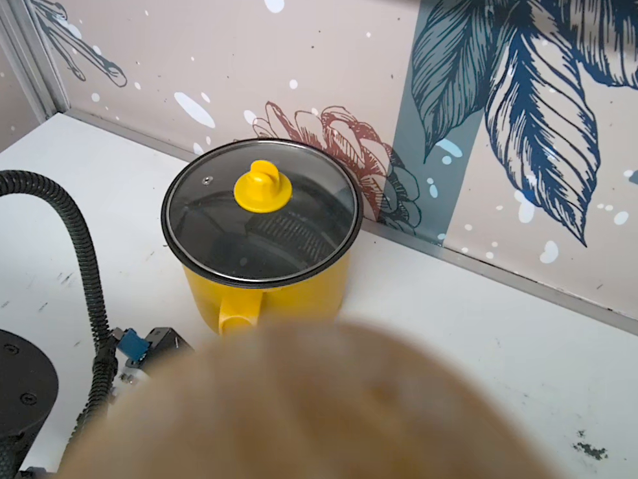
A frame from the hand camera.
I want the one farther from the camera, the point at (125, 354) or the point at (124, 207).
It would be the point at (124, 207).

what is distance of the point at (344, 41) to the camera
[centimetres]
Somewhere near 45.9cm.

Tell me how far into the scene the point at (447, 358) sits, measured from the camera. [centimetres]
Its depth is about 43.2cm.

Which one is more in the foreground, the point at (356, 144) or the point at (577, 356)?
The point at (577, 356) sits closer.

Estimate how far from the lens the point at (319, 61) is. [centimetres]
Estimated at 48.4cm.

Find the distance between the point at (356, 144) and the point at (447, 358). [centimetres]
Close to 24.9cm.

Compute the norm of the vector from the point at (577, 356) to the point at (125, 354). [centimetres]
Roughly 42.0cm in a straight line.

